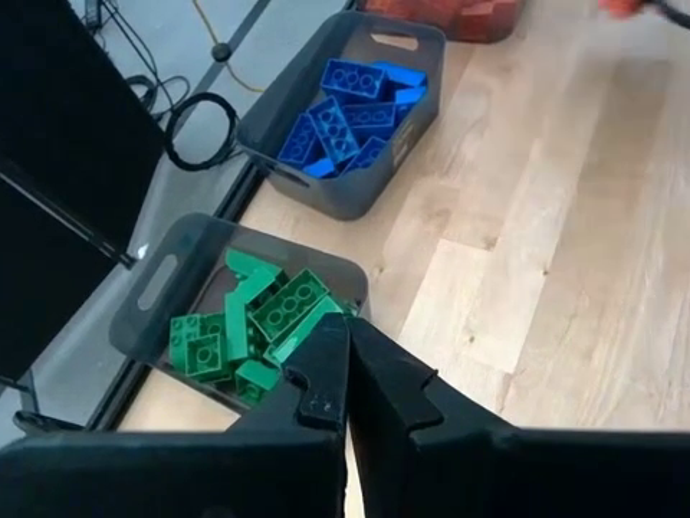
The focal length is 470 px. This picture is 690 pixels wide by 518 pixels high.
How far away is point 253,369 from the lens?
379 millimetres

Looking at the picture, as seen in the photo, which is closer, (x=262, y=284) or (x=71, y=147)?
(x=262, y=284)

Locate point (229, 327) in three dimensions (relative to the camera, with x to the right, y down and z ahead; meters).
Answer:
(-0.101, 0.059, 0.397)

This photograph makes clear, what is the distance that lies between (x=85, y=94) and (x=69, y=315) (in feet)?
2.42

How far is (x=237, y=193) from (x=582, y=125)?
352mm

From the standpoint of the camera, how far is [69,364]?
1.46 metres

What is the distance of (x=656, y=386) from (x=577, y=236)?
0.13 m

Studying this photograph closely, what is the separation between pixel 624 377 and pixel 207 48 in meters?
2.17

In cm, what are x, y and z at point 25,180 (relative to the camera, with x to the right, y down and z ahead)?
(-88.1, -21.7, 120.0)

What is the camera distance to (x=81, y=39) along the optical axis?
136.8 centimetres

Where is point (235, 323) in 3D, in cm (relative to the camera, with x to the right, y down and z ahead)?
(-9.6, 5.5, 39.5)

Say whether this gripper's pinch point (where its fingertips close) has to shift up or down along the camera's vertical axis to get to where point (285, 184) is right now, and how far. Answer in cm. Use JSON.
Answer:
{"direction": "up", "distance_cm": 9.5}

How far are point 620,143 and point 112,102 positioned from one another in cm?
154.3

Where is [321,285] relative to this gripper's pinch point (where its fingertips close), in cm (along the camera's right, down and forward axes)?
(-2.0, 0.1, 26.4)

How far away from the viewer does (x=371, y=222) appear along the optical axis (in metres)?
0.47

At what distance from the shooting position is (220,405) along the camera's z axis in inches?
16.09

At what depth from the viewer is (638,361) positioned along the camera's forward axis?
362mm

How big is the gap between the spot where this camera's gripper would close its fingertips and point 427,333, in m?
0.30

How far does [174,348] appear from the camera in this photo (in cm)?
41.8

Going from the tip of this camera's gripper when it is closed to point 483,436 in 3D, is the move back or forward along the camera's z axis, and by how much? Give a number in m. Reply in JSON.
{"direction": "back", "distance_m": 0.066}

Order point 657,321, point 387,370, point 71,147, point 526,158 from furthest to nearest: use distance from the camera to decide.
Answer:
1. point 71,147
2. point 526,158
3. point 657,321
4. point 387,370

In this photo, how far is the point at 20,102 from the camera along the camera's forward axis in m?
1.18

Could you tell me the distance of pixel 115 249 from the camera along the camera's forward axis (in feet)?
5.11

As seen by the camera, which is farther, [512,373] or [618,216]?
[618,216]

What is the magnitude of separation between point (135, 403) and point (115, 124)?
138.5cm

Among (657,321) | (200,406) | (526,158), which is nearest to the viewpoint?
(657,321)

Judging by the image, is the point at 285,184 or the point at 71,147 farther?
the point at 71,147
